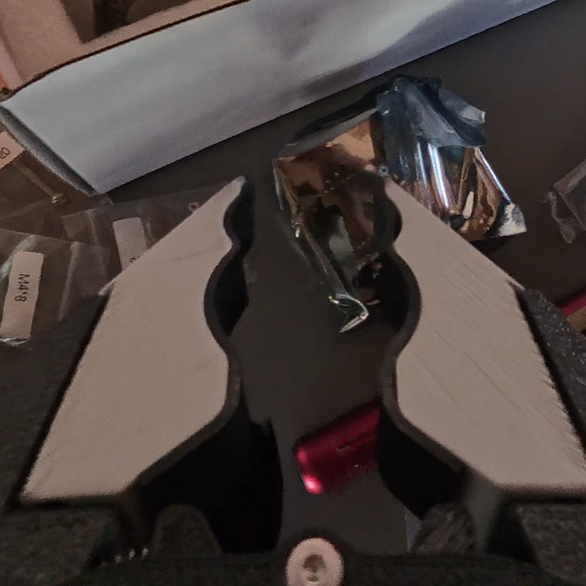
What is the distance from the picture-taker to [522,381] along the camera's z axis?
7.7cm

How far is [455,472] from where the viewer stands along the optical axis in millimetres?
68

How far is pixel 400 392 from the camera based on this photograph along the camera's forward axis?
0.251ft

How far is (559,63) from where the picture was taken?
0.217 metres
